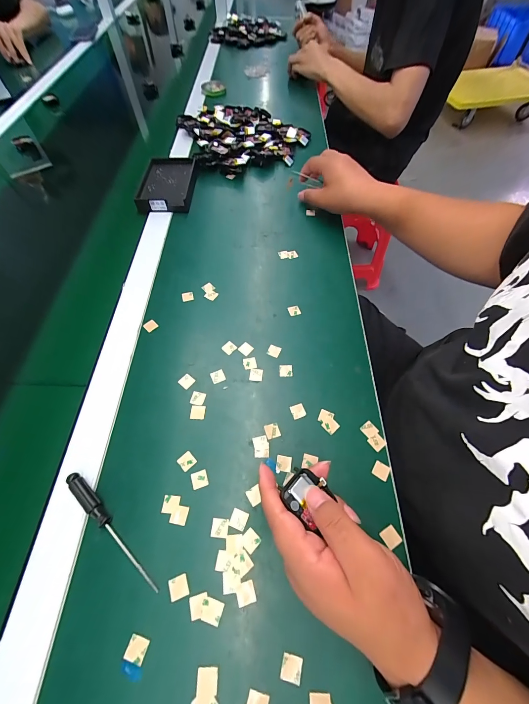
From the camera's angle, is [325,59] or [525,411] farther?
[325,59]

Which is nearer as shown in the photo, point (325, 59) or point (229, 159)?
point (229, 159)

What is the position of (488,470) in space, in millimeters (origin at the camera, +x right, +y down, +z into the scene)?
(164, 86, 207)

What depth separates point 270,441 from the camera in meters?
0.306

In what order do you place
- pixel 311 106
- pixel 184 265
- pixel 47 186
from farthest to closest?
pixel 47 186, pixel 311 106, pixel 184 265

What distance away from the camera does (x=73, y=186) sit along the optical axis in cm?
129.1

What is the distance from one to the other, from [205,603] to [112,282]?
4.611 feet

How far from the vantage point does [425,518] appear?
0.265m

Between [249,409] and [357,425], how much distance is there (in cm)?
12.1

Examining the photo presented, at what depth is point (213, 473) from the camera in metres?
0.291

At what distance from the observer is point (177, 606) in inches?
9.35

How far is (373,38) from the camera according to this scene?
74.6 centimetres

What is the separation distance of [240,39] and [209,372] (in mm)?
1207

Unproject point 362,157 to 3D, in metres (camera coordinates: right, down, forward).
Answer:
(0.294, -0.582, 0.849)

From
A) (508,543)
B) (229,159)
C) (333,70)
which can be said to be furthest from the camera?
(333,70)

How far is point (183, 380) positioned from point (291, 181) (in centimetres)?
39.5

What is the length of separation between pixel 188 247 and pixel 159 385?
0.813ft

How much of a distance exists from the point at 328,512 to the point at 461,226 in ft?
1.323

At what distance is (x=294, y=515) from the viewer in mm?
218

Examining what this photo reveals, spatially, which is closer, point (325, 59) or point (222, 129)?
point (222, 129)

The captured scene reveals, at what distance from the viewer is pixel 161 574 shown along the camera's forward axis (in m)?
0.248

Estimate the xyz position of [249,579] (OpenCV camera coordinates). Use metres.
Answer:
(-0.013, 0.199, 0.247)

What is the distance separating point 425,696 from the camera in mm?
168
